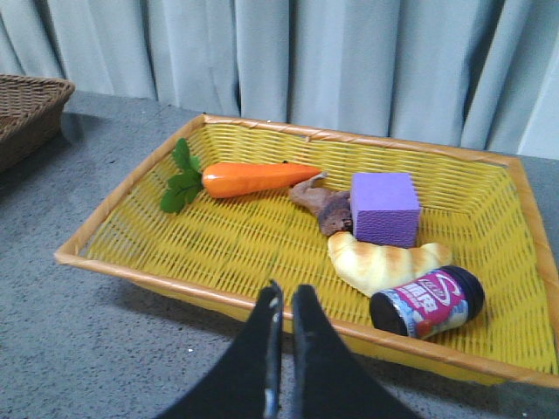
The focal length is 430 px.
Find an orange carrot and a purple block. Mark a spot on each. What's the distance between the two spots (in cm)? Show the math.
Orange carrot: at (224, 179), depth ~ 48.6 cm
Purple block: at (385, 204), depth ~ 41.3 cm
Gap across the image ~ 16.9 cm
Depth gap = 48.6 - 41.3 = 7.3 cm
Total distance = sqrt(gap across the image**2 + depth gap**2) = sqrt(16.9**2 + 7.3**2) = 18.4 cm
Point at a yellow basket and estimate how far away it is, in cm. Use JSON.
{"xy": [208, 257], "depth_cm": 43.5}
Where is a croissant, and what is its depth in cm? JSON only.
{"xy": [371, 268], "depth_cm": 37.8}
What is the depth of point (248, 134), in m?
0.547
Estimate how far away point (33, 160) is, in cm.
58.7
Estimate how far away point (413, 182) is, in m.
0.499
